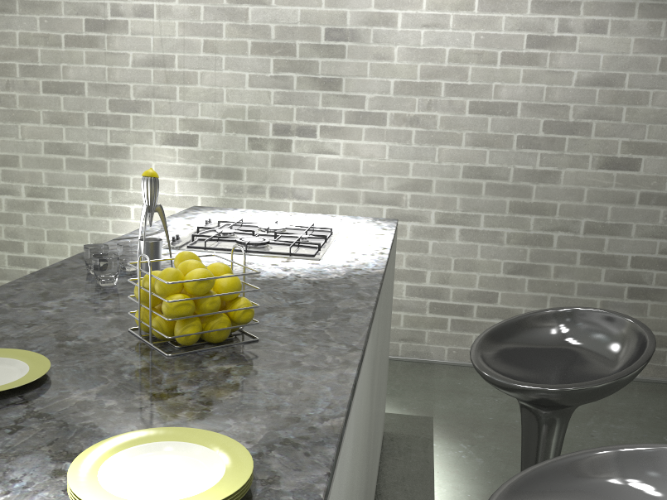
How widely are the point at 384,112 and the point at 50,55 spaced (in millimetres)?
1929

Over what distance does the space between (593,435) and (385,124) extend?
1.92m

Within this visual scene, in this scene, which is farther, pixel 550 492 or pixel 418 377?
pixel 418 377

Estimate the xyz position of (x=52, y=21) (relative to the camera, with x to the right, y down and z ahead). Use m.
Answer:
(-1.59, -1.29, 4.18)

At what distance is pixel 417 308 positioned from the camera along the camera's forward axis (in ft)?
13.9

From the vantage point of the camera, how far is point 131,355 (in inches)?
52.5

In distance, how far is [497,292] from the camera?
4.16 m

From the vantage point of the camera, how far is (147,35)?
413cm

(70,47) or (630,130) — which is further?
(70,47)

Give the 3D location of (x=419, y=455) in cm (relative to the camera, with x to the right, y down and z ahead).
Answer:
(37, 88, 311)

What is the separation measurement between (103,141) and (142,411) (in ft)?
11.4

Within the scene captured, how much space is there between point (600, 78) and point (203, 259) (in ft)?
8.67

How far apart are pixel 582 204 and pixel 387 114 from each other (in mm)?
1173

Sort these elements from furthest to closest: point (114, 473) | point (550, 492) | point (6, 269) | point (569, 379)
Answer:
1. point (6, 269)
2. point (569, 379)
3. point (550, 492)
4. point (114, 473)

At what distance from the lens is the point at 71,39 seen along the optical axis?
13.7ft

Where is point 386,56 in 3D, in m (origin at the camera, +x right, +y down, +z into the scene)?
(0.29, -1.04, 3.99)

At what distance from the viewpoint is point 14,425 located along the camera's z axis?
1.03 metres

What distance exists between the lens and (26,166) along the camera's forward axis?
437 centimetres

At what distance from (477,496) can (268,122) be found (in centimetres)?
232

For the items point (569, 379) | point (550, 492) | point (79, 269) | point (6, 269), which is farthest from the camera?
point (6, 269)

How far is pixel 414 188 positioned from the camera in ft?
13.5

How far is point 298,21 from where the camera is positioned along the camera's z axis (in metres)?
4.02

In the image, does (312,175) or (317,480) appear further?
(312,175)
